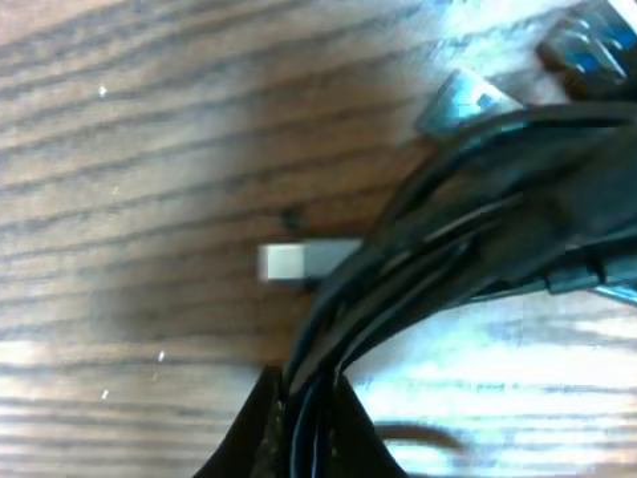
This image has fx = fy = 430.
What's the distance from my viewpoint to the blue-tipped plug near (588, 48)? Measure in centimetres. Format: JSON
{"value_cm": 7.4}

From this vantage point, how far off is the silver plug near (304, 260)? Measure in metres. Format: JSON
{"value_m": 0.090}

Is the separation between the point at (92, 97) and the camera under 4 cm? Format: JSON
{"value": false}

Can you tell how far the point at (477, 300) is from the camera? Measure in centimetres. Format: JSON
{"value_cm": 8.9}

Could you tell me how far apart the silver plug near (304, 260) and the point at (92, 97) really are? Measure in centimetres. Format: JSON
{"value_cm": 5.3}

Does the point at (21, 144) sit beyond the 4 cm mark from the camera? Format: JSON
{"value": true}

